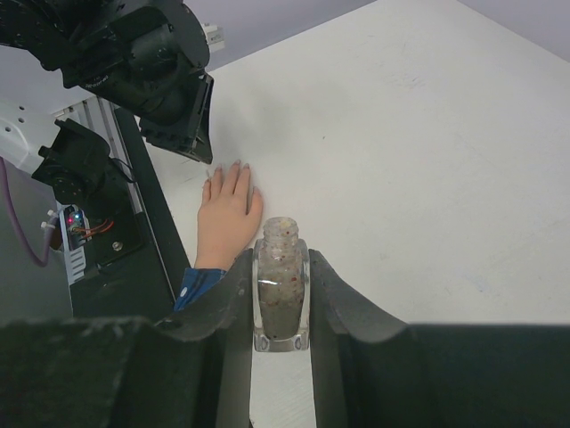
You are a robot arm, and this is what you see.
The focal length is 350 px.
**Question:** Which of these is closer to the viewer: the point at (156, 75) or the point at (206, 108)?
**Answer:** The point at (156, 75).

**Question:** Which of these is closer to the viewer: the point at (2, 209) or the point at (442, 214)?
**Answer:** The point at (442, 214).

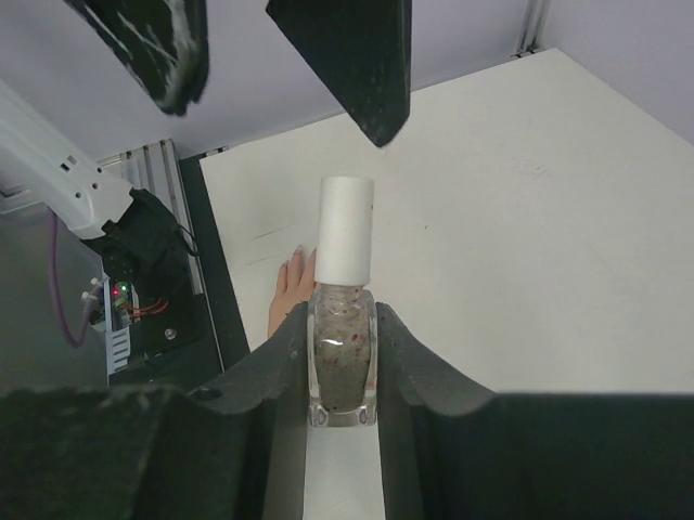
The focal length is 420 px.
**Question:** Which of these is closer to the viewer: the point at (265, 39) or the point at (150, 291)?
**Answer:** The point at (150, 291).

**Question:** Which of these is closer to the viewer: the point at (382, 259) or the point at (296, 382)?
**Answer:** The point at (296, 382).

